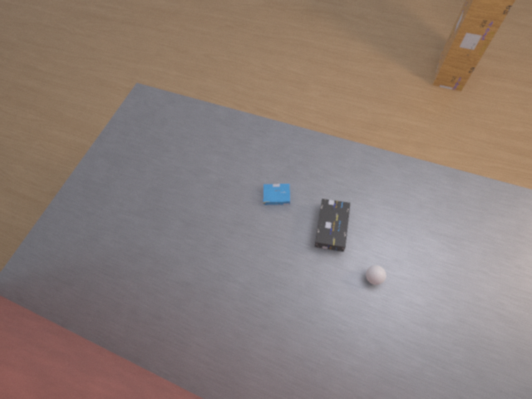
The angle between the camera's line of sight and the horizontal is 64°.
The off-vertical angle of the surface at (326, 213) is 90°.
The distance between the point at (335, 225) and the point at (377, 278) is 17.2cm.
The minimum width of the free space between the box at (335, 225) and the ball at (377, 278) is 7.6cm.
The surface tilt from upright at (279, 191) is 90°.
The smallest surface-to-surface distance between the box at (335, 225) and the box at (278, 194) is 9.0cm.
